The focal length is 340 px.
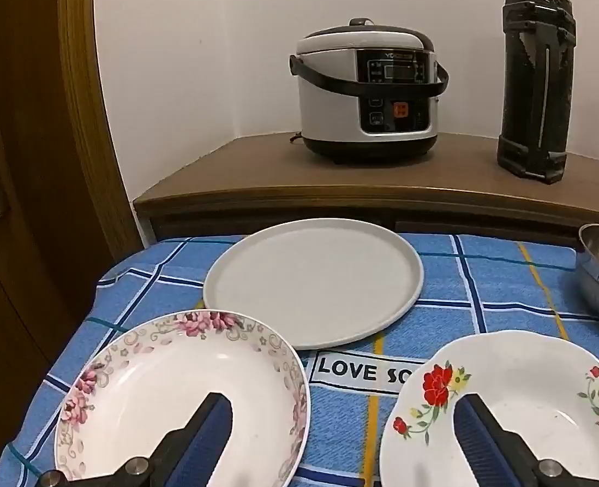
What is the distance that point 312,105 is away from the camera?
0.44 meters

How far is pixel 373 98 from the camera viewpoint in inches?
15.59

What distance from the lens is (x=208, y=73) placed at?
64.3 centimetres

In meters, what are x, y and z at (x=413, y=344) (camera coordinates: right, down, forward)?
(0.082, 0.072, 0.224)

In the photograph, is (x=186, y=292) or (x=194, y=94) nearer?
(x=186, y=292)

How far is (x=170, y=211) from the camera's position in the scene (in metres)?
0.47

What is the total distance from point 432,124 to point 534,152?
0.15 meters

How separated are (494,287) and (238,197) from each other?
31.8 cm

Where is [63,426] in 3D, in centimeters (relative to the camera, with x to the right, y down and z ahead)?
(-16.1, 10.6, 15.5)

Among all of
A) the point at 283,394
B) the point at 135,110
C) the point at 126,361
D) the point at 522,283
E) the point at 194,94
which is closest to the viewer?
the point at 283,394

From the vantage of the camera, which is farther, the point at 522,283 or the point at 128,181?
the point at 128,181

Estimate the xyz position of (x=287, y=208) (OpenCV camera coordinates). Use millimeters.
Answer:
(-16, -45, 423)

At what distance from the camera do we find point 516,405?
15.7cm

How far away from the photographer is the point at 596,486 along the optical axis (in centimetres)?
4.2

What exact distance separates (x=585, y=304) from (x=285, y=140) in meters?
0.60

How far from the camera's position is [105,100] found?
0.39m

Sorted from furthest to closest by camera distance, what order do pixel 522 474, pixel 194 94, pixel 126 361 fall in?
pixel 194 94, pixel 126 361, pixel 522 474

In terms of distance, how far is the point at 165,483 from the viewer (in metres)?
0.06

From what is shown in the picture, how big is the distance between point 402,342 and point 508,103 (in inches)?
15.98

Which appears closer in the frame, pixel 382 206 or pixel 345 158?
pixel 382 206

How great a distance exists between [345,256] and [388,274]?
0.05 m

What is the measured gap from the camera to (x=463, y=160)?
1.556 ft

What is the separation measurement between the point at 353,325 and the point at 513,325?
0.13 m
